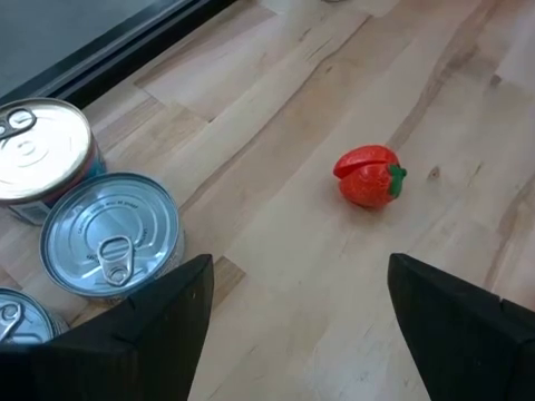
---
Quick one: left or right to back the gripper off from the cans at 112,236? Right.
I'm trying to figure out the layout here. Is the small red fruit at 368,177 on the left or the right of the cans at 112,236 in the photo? Right.
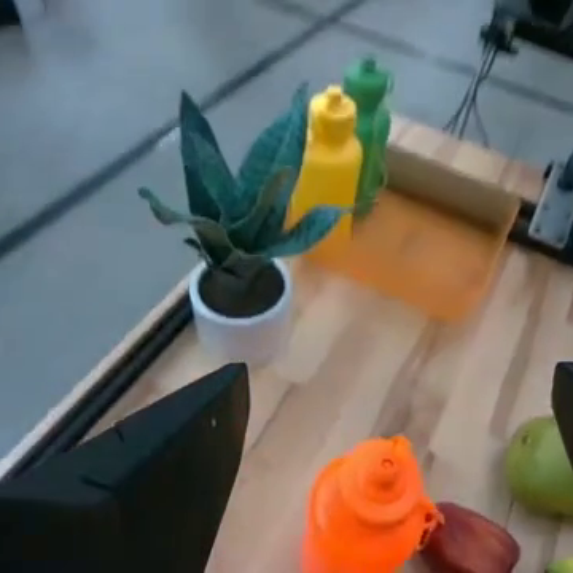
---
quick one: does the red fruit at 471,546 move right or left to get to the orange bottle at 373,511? Left.
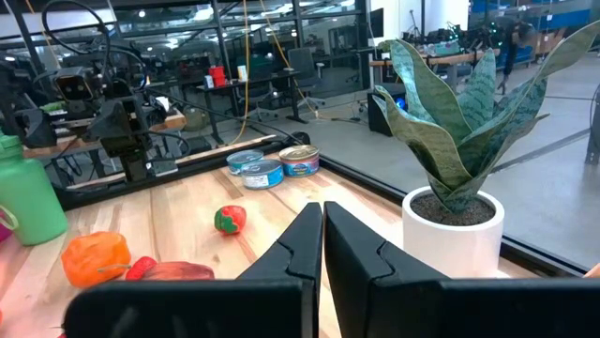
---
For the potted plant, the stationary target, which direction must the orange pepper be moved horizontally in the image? Right.
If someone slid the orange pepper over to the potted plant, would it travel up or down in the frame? Up.
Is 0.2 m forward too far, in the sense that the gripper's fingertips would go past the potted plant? Yes.
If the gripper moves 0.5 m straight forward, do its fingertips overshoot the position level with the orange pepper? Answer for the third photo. Yes.
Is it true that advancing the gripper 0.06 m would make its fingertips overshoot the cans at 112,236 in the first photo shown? No.
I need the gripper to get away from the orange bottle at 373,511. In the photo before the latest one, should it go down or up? Up.
